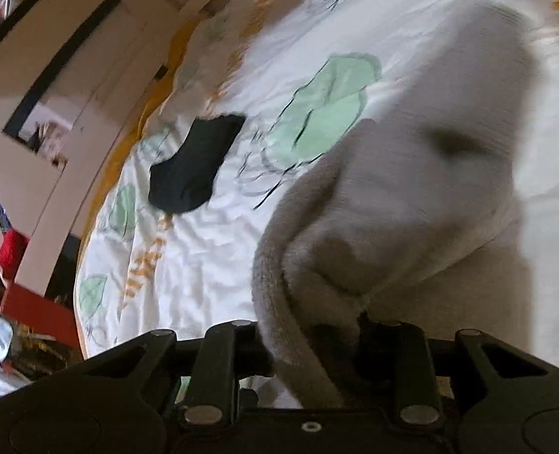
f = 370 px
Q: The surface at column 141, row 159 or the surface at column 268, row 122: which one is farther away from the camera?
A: the surface at column 141, row 159
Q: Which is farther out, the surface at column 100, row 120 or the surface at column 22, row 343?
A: the surface at column 22, row 343
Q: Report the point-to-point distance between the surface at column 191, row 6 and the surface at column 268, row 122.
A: roughly 38.4 inches
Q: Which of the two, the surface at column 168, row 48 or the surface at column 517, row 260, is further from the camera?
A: the surface at column 168, row 48
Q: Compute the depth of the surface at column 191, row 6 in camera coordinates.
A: roughly 48.7 inches
